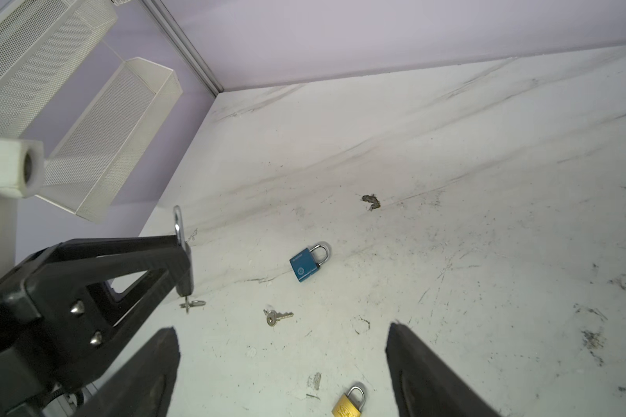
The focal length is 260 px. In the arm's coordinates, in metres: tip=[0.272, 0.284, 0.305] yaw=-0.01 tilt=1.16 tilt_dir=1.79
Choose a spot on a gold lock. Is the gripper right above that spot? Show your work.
Gold lock: pixel (347, 412)
Where the gripper would land: (393, 378)
Offset right in the picture ≈ -0.055 m
Offset up in the picture ≈ -0.029 m
Picture right, in the arm's axes = (cos(yaw), sin(yaw)) = (cos(-0.01), sin(-0.01)) = (1.000, -0.010)
Picture up, in the arm's axes = (-sin(yaw), cos(yaw)) = (0.010, 1.000)
Move = offset right × picture right + offset up × picture up = -0.055 × (1.000, -0.010) + (-0.029) × (0.010, 1.000) = (-0.055, -0.028) m
Target = tip + move = (0.272, 0.284) + (-0.055, -0.028) = (0.217, 0.256) m
Length of the move = √((-0.055)² + (-0.028)²) = 0.062 m
Lined up (within 0.02 m)? 0.062 ≥ 0.02, so no
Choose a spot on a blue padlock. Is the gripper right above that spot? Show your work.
Blue padlock: pixel (303, 262)
Where the gripper would land: (393, 378)
Offset right in the picture ≈ -0.093 m
Offset up in the picture ≈ 0.140 m
Picture right, in the arm's axes = (cos(yaw), sin(yaw)) = (cos(-0.01), sin(-0.01)) = (1.000, -0.010)
Picture up, in the arm's axes = (-sin(yaw), cos(yaw)) = (0.010, 1.000)
Move = offset right × picture right + offset up × picture up = -0.093 × (1.000, -0.010) + 0.140 × (0.010, 1.000) = (-0.092, 0.141) m
Target = tip + move = (0.272, 0.284) + (-0.092, 0.141) = (0.180, 0.425) m
Length of the move = √((-0.092)² + 0.141²) = 0.168 m
Lined up (within 0.02 m)? 0.168 ≥ 0.02, so no
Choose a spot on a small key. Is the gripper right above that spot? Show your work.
Small key: pixel (272, 316)
Where the gripper would land: (393, 378)
Offset right in the picture ≈ -0.155 m
Offset up in the picture ≈ 0.077 m
Picture right, in the arm's axes = (cos(yaw), sin(yaw)) = (cos(-0.01), sin(-0.01)) = (1.000, -0.010)
Picture up, in the arm's axes = (-sin(yaw), cos(yaw)) = (0.010, 1.000)
Move = offset right × picture right + offset up × picture up = -0.155 × (1.000, -0.010) + 0.077 × (0.010, 1.000) = (-0.154, 0.079) m
Target = tip + move = (0.272, 0.284) + (-0.154, 0.079) = (0.118, 0.363) m
Length of the move = √((-0.154)² + 0.079²) = 0.173 m
Lined up (within 0.02 m)? 0.173 ≥ 0.02, so no
